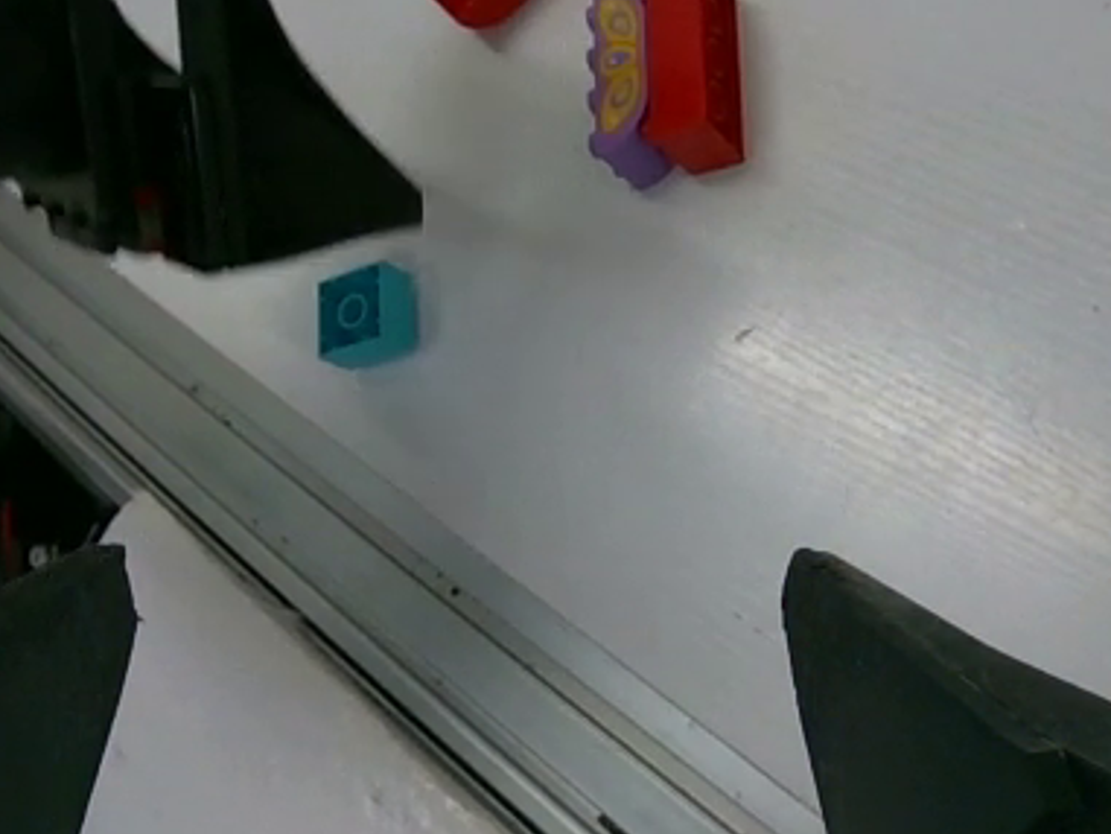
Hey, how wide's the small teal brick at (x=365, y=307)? Approximately 1.5in
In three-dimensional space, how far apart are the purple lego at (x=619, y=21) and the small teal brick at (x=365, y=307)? Approximately 5.3in
